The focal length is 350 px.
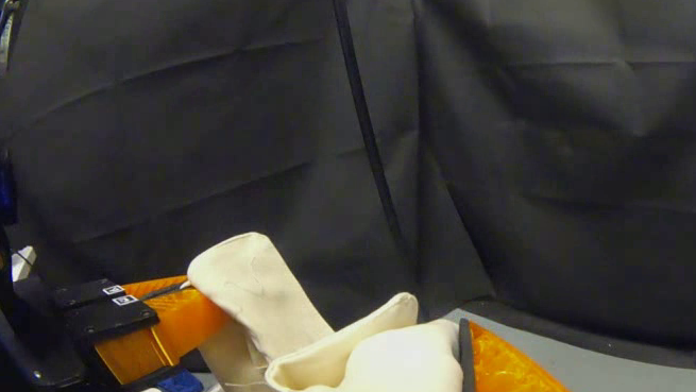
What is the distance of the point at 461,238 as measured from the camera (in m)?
0.969

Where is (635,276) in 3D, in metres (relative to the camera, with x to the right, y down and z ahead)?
(0.655, 0.238, 0.564)

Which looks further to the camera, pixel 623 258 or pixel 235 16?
pixel 235 16

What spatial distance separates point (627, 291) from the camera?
0.590 metres

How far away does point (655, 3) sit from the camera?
0.358 metres

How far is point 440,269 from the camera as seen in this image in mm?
1022

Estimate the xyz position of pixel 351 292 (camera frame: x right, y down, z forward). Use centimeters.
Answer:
(-0.4, 34.4, 104.3)

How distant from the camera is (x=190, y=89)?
0.743m

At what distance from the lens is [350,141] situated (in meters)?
0.918

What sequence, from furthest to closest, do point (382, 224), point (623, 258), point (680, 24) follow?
1. point (382, 224)
2. point (623, 258)
3. point (680, 24)

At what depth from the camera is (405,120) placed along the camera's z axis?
0.955 m

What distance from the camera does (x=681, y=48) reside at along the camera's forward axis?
35.0 cm

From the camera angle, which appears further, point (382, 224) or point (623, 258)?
point (382, 224)

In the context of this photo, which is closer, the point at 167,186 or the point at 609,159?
the point at 609,159

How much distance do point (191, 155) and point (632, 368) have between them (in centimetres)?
127.5

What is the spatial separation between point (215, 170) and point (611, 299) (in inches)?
42.35

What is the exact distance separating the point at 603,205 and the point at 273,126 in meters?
0.829

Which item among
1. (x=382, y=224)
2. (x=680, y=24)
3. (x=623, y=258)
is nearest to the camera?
(x=680, y=24)

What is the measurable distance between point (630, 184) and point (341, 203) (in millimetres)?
742

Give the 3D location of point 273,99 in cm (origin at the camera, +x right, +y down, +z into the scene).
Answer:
(-20.3, -27.0, 82.8)

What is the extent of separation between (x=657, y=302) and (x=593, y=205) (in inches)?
13.66

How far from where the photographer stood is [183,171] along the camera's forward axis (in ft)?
2.593

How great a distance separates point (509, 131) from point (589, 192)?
26.4 centimetres
